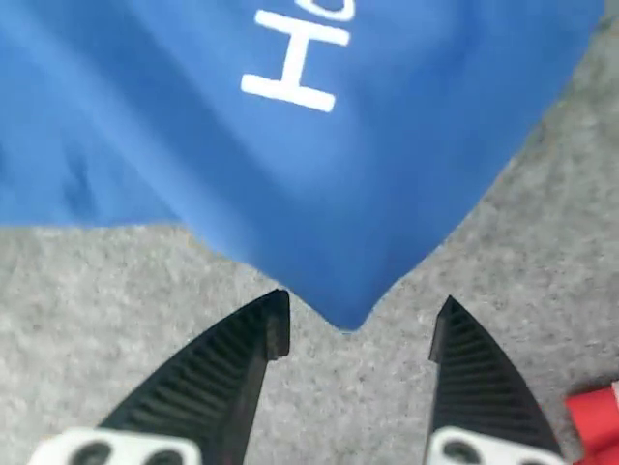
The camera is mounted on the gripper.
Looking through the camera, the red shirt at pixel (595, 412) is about 166 millimetres away.
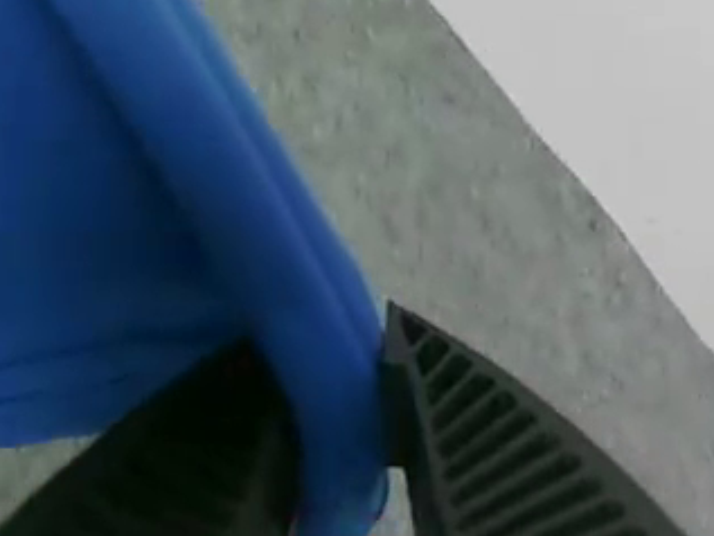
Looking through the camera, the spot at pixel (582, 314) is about 481 millimetres away.
